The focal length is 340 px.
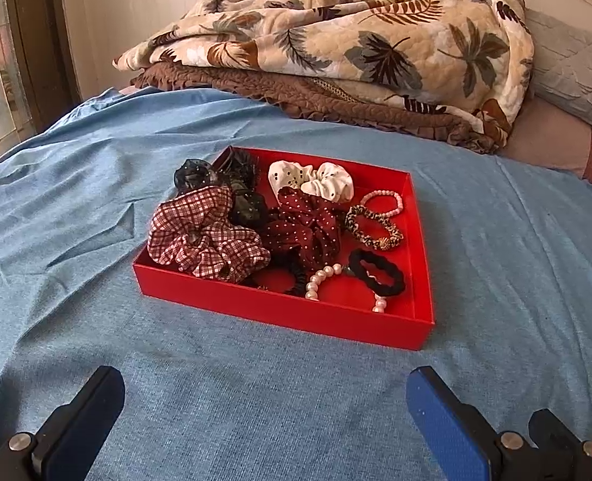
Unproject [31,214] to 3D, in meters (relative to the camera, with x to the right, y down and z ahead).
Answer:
(-0.356, -0.045, 0.348)

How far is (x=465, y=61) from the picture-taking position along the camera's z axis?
50.3 cm

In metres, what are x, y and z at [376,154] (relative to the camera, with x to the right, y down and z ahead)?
(0.130, -0.138, 0.511)

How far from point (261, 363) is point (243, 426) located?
50 mm

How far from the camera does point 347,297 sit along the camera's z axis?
27.6 cm

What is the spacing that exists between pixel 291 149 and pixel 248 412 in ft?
1.293

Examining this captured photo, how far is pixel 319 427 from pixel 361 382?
4.5 centimetres

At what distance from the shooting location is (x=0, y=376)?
6.39 inches

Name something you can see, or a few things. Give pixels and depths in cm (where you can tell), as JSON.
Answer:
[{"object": "pearl bracelet", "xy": [324, 282]}, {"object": "leopard band", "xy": [373, 228]}, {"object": "black hair tie", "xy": [378, 274]}, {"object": "leaf-print quilt", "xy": [351, 32], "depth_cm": 53.1}, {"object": "red tray", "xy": [286, 312], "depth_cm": 24.1}]

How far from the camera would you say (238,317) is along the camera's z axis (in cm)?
25.5

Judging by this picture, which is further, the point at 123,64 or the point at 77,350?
the point at 123,64

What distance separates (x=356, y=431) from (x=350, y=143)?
450 mm

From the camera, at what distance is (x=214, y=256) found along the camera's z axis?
0.245m

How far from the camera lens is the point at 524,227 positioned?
392mm

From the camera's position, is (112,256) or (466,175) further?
(466,175)

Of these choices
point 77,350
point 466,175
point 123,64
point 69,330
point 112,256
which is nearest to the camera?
point 77,350

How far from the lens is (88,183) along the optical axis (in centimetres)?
40.6

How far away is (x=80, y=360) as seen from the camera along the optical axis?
0.633ft
